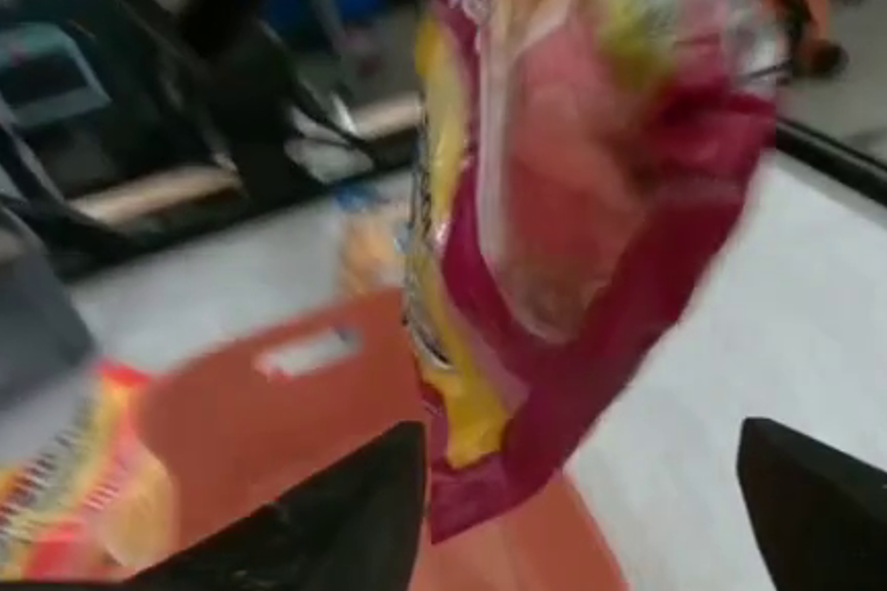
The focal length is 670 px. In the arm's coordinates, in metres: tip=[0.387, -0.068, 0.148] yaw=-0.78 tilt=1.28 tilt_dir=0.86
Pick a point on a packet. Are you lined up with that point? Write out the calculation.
Packet: at (555, 204)
Where the gripper would land if it went straight down: (580, 444)
Gap right in the picture: about 0.004 m
Gap up in the picture: about -0.005 m, after correcting for the viewing angle (in raw pixels, the point is above the landing spot)
Picture right, in the arm's axes = (cos(yaw), sin(yaw)) = (cos(-0.78), sin(-0.78)) = (0.711, -0.703)
Picture up, in the arm's axes = (-sin(yaw), cos(yaw)) = (0.703, 0.711)
Move = gap right * picture right + gap up * picture up = 0.004 * (0.711, -0.703) + (-0.005) * (0.703, 0.711) = (-0.001, -0.006) m
Target = tip + move = (0.387, -0.068) + (-0.001, -0.006) = (0.386, -0.074) m
Length of the move = sqrt((-0.001)^2 + (-0.006)^2) = 0.006 m
Lined up (within 0.02 m)? 0.006 < 0.02, so yes
